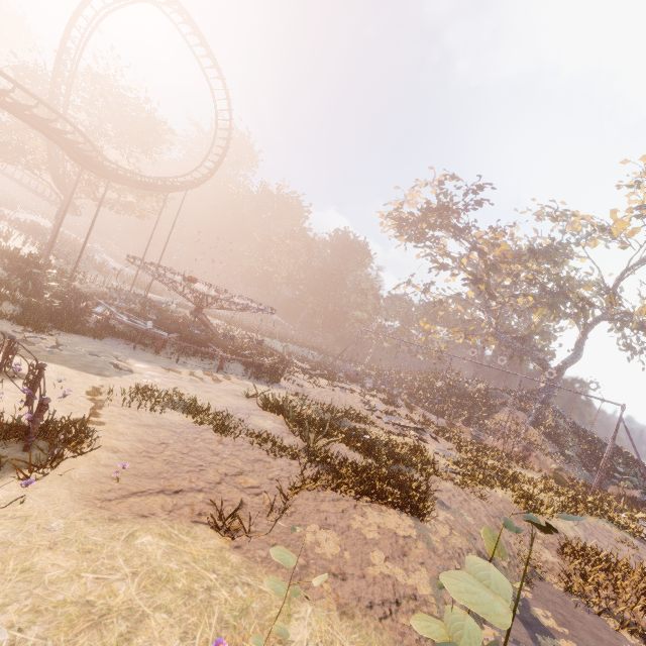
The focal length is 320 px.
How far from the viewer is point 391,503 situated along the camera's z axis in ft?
27.7

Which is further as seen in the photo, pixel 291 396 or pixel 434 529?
pixel 291 396

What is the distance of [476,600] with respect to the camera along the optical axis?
2.61m

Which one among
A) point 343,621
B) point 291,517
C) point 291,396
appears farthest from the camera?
point 291,396

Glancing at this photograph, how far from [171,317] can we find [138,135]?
20.4 m

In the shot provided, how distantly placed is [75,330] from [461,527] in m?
16.3

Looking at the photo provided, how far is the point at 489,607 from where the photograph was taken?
2578 mm

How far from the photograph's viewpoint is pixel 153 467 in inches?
252

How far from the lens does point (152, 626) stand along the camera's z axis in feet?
11.5

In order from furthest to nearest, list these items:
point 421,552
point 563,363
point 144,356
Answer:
point 563,363 → point 144,356 → point 421,552

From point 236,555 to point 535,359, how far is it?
41.1 meters

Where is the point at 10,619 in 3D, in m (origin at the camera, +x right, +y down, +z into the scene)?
(-3.00, 2.84, 3.10)

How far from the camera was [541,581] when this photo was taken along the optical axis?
8438 millimetres

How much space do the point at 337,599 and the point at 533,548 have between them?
8345 mm

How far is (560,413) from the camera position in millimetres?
34500

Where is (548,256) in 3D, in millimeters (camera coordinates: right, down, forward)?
(25340, -7426, 36281)

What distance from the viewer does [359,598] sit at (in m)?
5.04

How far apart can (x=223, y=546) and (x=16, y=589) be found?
8.00ft

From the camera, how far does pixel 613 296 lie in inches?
1091

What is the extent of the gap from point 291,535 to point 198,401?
22.0 ft

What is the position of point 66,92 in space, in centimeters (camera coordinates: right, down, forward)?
(-2037, -1829, 2561)

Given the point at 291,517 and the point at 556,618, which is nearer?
the point at 291,517

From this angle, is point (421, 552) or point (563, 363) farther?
point (563, 363)
